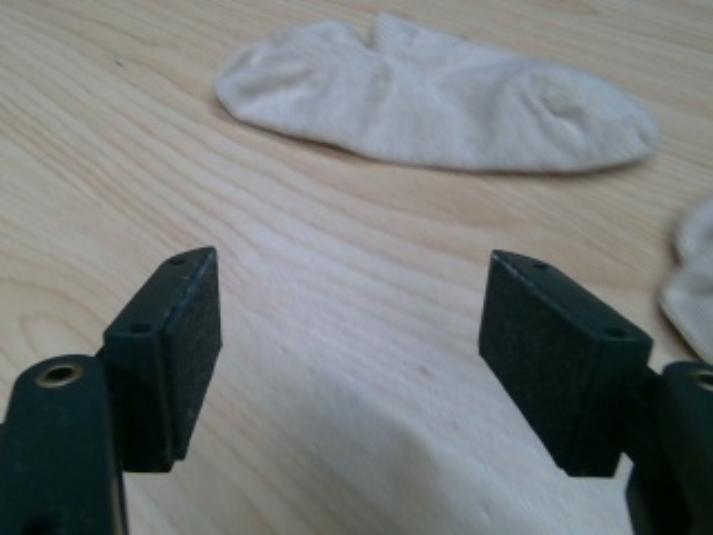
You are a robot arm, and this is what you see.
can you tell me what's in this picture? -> a robot gripper's two dark jaws are open over a light wood-grain surface, with a pale sock lying ahead and part of another pale fabric item at the right edge.
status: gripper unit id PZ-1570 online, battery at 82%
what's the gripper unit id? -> the gripper unit id is PZ-1570.
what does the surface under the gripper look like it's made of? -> it looks like light wood, or something with a wood-grain finish.
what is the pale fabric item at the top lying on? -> a light wooden surface
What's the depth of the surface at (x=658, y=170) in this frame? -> 19.8 cm
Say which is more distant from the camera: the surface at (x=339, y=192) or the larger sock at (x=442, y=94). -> the larger sock at (x=442, y=94)
